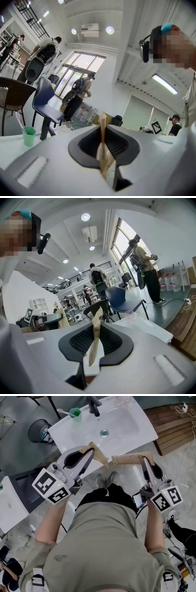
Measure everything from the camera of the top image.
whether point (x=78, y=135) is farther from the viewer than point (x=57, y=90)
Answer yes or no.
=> No
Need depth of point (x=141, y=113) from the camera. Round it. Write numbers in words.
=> Two hundred seventy centimetres
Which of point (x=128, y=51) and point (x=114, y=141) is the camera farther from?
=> Point (x=128, y=51)
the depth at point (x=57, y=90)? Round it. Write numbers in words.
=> Three hundred sixty-two centimetres
